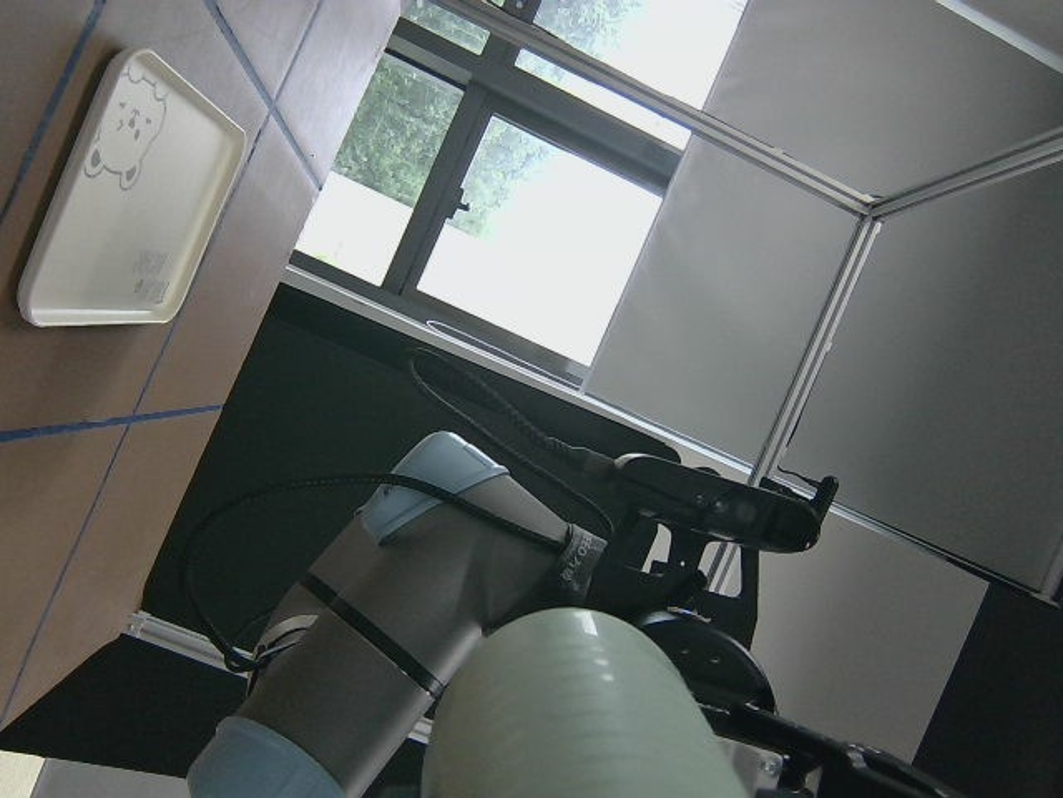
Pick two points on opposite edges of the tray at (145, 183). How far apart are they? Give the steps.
True size ≈ 22.3 cm
Opposite edges: (86, 324), (187, 84)
Size in pixels = sqrt((187 - 86)^2 + (324 - 84)^2) = 260 px
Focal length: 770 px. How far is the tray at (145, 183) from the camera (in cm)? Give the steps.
Depth = focal length * true size / size in pixels = 770 * 22.3 / 260 = 66.0 cm
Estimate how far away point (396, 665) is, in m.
0.40
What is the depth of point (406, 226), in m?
2.62
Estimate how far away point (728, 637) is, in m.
0.32
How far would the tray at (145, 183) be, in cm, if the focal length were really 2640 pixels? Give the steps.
Depth = focal length * true size / size in pixels = 2640 * 22.3 / 260 = 226.4 cm
